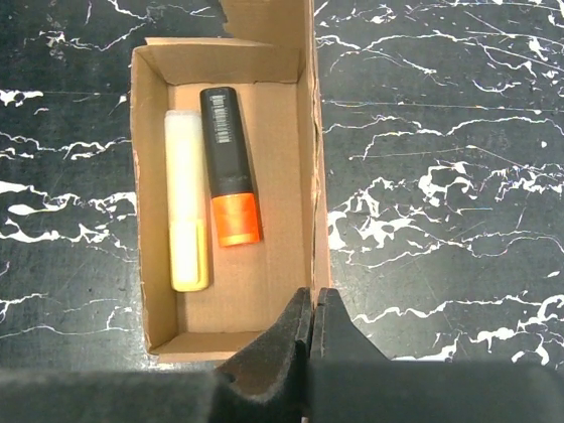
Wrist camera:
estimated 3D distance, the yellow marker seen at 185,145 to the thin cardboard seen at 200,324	12cm
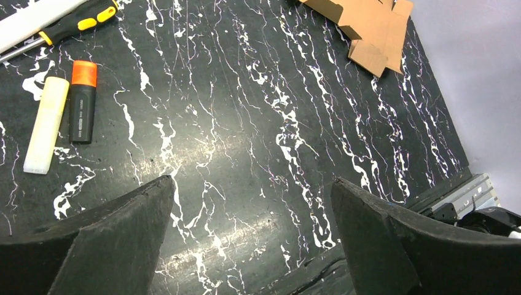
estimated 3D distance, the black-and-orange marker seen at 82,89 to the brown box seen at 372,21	62cm
